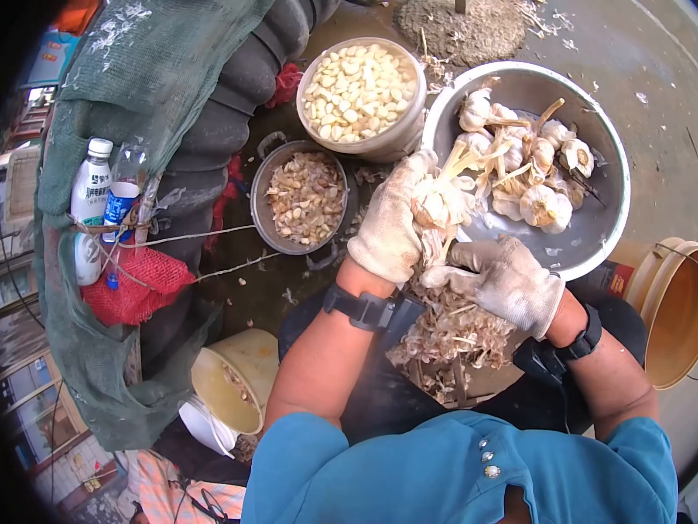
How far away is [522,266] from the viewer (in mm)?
207

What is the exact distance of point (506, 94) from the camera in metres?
0.29

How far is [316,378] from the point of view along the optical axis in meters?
0.26

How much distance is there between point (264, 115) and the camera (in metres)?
0.80

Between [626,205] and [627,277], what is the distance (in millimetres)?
237

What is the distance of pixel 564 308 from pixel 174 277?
0.49 metres

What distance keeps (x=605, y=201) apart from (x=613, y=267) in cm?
26.3

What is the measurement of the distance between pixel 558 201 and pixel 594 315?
0.17 m

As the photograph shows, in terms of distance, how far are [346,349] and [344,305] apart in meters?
0.05

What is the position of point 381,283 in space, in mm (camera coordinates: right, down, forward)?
(31, 21, 258)

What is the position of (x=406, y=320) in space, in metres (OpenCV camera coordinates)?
(0.063, 0.065, 0.289)

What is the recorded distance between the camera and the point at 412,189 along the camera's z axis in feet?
0.77

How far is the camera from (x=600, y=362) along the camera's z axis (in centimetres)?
16.4

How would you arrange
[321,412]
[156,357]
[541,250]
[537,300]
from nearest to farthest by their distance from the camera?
1. [537,300]
2. [321,412]
3. [541,250]
4. [156,357]

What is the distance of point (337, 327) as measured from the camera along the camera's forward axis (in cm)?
25.8

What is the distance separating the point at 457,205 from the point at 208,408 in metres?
0.99

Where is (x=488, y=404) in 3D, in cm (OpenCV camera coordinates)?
(23.2, 24.7, 36.6)

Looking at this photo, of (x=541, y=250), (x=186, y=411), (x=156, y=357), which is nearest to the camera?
(x=541, y=250)

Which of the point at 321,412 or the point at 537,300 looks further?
the point at 321,412

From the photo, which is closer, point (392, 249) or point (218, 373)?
point (392, 249)

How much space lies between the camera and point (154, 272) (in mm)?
321

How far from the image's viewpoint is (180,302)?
714 mm
